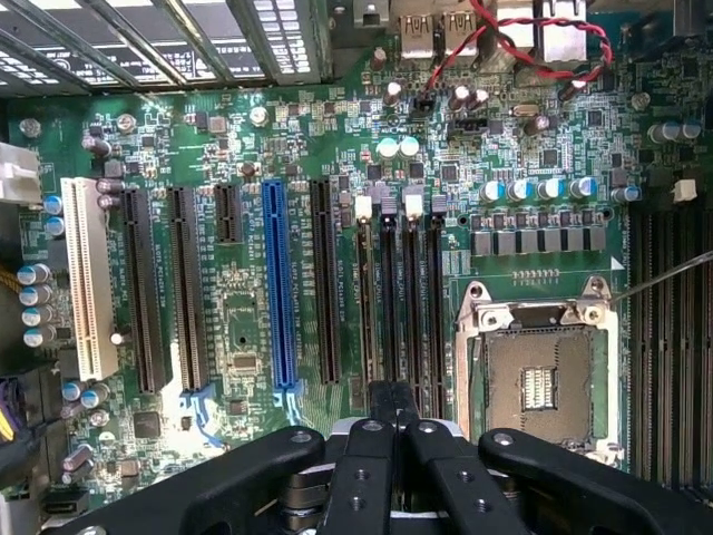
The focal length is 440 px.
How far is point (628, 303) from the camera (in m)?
0.204
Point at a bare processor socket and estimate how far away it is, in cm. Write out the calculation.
Location: (540, 385)
Endpoints: (455, 367), (617, 369)
Apparent size = √((617 − 455)² + (369 − 367)²) = 162 px
Real size ≈ 7.7 cm
Distance = focal length × real size ÷ apparent size = 440 × 7.7 ÷ 162 = 20.9 cm
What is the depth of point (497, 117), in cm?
19.6
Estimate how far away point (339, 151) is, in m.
0.196
